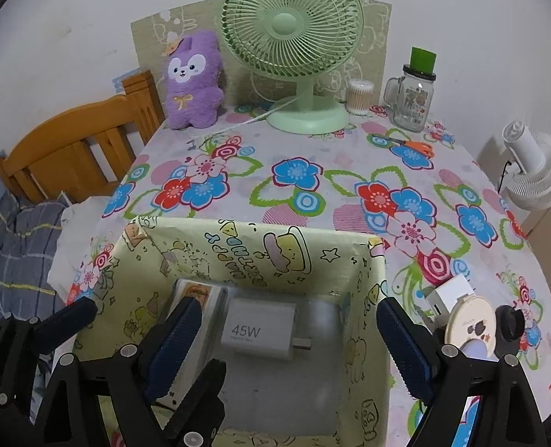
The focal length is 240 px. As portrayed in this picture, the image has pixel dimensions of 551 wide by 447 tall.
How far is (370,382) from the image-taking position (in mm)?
107

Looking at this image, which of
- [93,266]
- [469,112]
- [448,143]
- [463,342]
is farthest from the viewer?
[469,112]

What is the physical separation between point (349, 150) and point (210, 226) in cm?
30.6

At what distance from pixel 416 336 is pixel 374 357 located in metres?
0.05

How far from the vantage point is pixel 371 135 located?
425mm

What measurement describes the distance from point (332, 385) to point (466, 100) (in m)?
0.77

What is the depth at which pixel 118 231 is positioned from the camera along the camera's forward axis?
0.994 feet

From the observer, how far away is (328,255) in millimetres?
168

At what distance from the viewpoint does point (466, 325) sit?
0.532ft

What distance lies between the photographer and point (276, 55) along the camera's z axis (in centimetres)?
29.5

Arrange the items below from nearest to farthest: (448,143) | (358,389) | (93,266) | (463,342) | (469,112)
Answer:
(358,389) → (463,342) → (93,266) → (448,143) → (469,112)

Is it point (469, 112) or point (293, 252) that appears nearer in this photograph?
point (293, 252)

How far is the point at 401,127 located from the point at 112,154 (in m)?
0.77

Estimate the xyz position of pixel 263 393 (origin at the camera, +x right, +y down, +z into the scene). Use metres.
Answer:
(-0.012, 0.140, 0.167)

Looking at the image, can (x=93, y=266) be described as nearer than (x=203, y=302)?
No

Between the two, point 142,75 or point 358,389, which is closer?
point 358,389

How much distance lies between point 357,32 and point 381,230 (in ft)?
0.94

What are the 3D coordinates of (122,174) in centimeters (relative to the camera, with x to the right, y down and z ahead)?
(-48.2, -15.9, 65.2)

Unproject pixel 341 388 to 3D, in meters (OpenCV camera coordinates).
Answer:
(0.052, 0.134, 0.160)

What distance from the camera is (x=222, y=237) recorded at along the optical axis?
0.568 feet

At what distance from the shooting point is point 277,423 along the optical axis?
0.15 meters

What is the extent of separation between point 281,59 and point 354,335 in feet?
1.17

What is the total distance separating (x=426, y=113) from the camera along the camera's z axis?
0.40m
